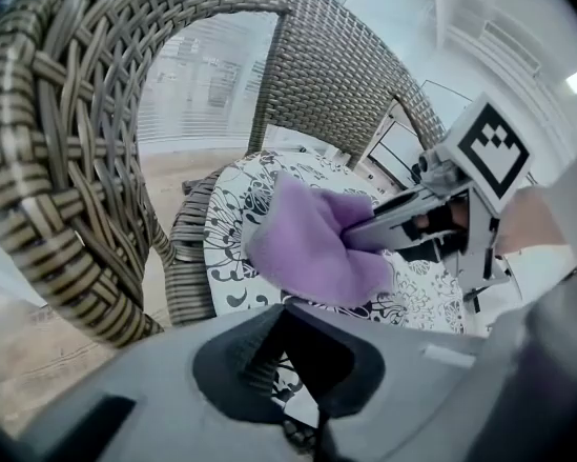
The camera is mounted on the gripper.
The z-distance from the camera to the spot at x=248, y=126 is 96.6 centimetres.
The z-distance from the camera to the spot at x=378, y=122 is 27.9 centimetres.
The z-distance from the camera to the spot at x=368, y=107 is 25.5 centimetres.
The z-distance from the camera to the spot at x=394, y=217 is 12.4 centimetres.
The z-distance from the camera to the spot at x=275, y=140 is 115.8 centimetres.
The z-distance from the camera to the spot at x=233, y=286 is 9.2 centimetres.
